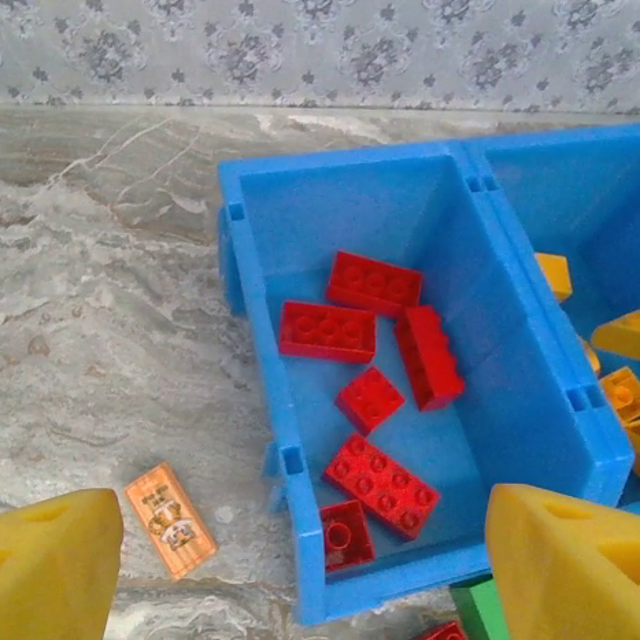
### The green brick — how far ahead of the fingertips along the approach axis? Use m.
About 0.127 m.

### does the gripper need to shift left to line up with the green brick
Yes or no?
No.

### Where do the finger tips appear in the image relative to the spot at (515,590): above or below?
Above.

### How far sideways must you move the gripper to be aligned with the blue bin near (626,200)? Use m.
0.237 m right.

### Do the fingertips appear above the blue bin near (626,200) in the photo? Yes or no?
No.

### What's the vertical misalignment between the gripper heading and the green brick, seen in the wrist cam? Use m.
0.191 m down.

